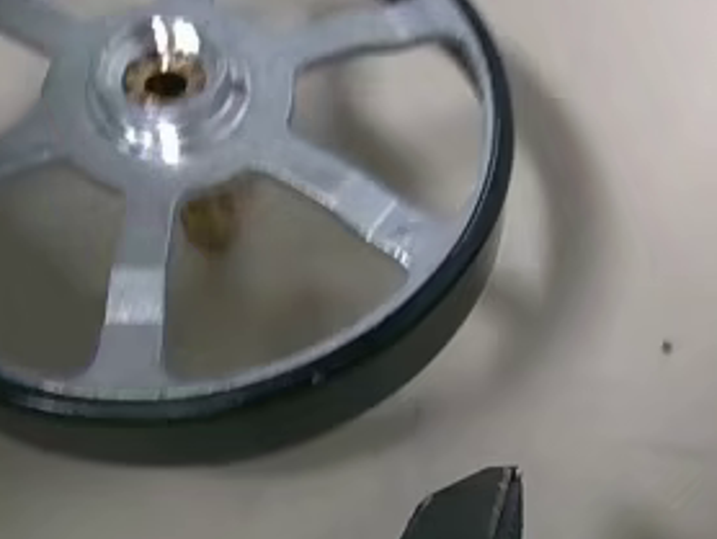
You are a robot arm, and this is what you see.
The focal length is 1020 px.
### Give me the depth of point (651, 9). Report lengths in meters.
0.166 m

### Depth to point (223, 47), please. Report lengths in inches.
5.1 in

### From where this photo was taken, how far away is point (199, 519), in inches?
4.9 in

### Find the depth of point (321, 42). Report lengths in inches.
5.1 in

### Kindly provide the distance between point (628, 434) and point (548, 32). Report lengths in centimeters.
6.9 cm

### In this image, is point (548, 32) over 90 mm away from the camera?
yes

